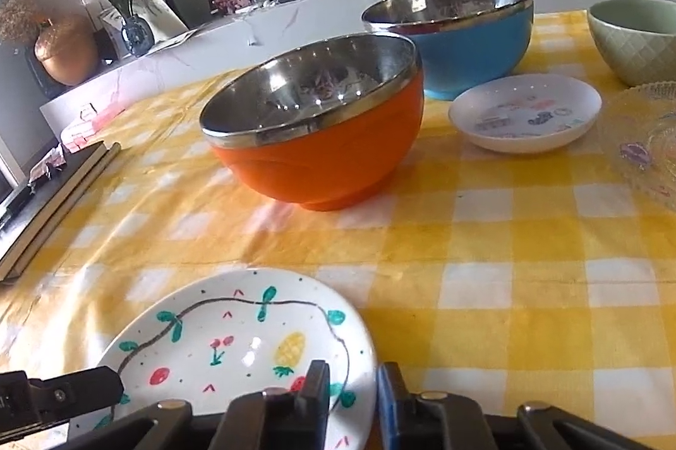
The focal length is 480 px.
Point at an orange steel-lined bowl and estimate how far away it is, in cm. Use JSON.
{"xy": [317, 125], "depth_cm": 19.6}
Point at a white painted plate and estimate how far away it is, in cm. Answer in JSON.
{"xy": [235, 340], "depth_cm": 18.7}
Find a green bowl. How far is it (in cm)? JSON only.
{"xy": [652, 40], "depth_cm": 21.8}
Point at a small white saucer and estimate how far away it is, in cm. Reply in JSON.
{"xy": [525, 113], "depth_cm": 27.0}
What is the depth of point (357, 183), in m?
0.232
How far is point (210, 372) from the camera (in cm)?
17.9
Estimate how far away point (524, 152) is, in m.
0.241
